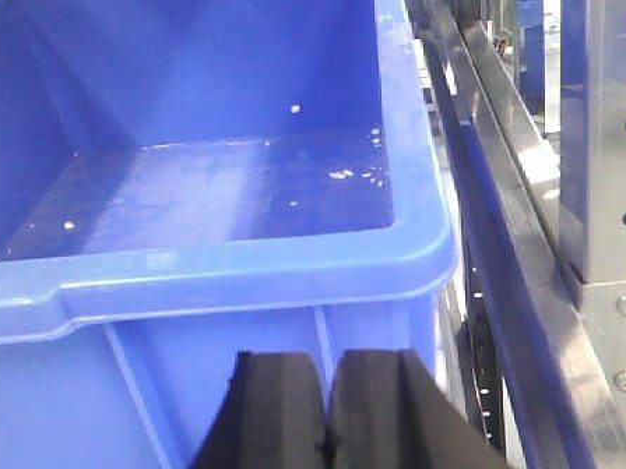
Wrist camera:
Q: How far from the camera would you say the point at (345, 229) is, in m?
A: 0.511m.
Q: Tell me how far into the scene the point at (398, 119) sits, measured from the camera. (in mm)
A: 266mm.
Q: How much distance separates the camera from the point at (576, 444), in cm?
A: 31.8cm.
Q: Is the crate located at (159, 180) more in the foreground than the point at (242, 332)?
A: No.
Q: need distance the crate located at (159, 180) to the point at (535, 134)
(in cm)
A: 33.4cm.
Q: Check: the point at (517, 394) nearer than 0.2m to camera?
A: No.
